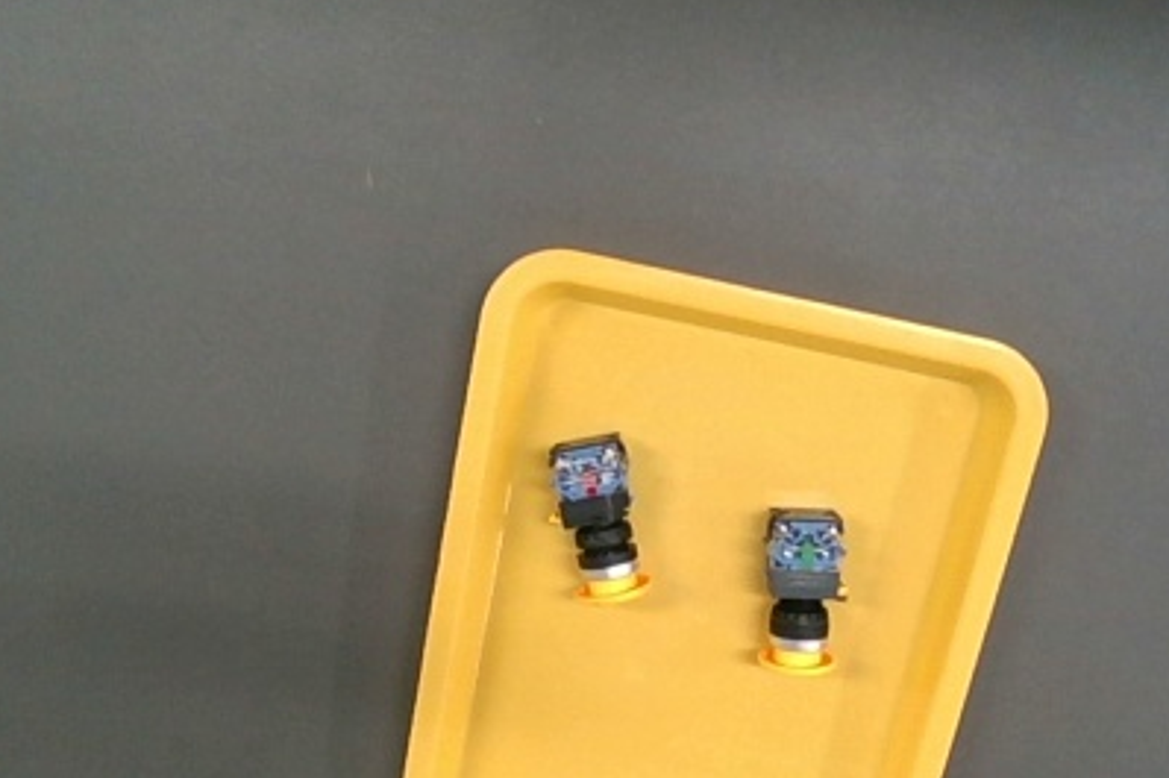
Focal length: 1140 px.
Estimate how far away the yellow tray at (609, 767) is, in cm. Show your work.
True size ≈ 26.5 cm
Edges: (441, 556), (973, 667)
Apparent size = √((973 - 441)² + (667 - 556)²) = 543 px
Distance = focal length × true size / apparent size = 1140 × 26.5 / 543 = 55.6 cm
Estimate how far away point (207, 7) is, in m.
0.52
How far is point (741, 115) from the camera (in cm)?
52.1
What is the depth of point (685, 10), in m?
0.51
